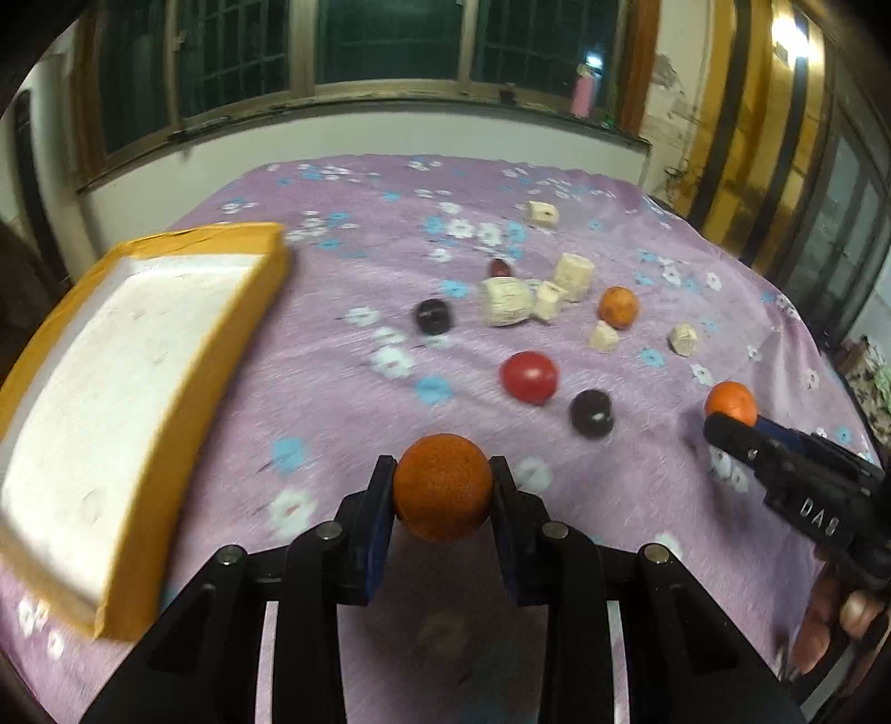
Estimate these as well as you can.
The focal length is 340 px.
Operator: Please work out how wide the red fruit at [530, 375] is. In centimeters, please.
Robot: Roughly 3.1cm
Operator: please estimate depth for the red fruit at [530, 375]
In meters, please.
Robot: Roughly 0.171m
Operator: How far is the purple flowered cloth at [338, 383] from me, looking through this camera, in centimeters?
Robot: Roughly 18.6cm
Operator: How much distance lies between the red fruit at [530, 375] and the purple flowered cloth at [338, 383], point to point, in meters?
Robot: Roughly 0.104m
